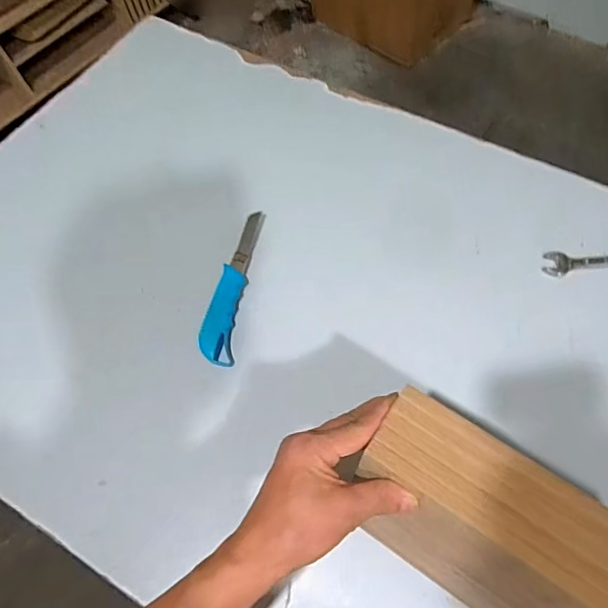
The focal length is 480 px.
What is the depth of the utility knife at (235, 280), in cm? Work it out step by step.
Opposite edges: (253, 212), (220, 366)
Real span across the view: about 19.4 cm
Span in pixels = sqrt((253 - 220)^2 + (366 - 212)^2) = 157 px
Depth = focal length * real span / span in pixels = 480 * 19.4 / 157 = 59.3 cm
